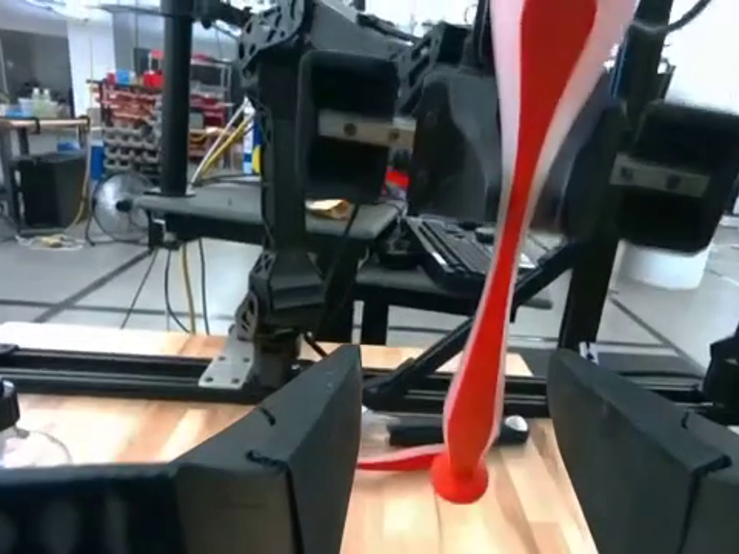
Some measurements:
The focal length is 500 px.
From where the camera stands, is the spot at (339, 417) or the spot at (662, 233) closer? the spot at (339, 417)
Along the viewing direction, how far away is the spot at (468, 145)? No need to be exact. 19 cm
what is distance of the spot at (658, 219) to the camera
No need to be exact. 21 cm
Need the closer of the spot at (10, 156) and the spot at (376, 154) to the camera. the spot at (376, 154)
How far are the spot at (339, 417) and the spot at (468, 145) from each other? No need to be exact. 13 cm
Give me the depth of the spot at (678, 439). No need to be exact. 6 cm
